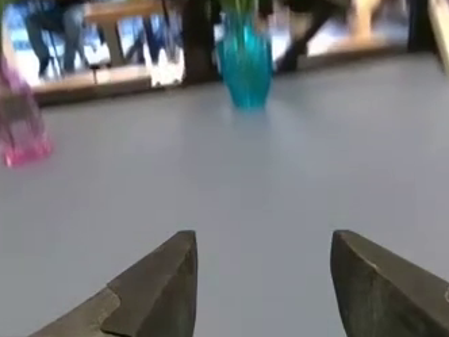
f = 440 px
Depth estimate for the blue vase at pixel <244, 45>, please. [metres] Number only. 0.567
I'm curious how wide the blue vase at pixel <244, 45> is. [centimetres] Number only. 6.8
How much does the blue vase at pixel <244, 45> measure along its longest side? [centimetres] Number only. 12.0
